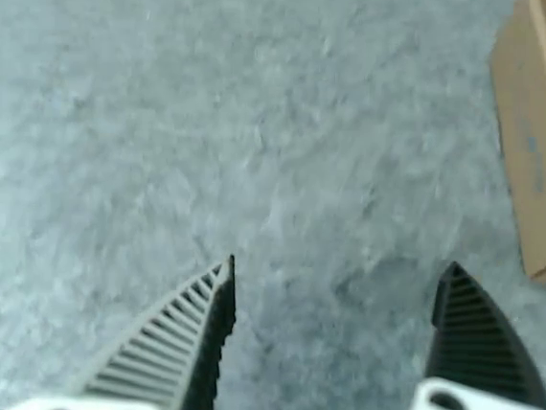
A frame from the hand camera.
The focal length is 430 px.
camera depth of the box at <543, 164> (inches)	6.8
distance the spot at <57, 261> to the box at <543, 164> (inches)	8.3
distance from camera to the spot at <143, 163> (inches)	8.4
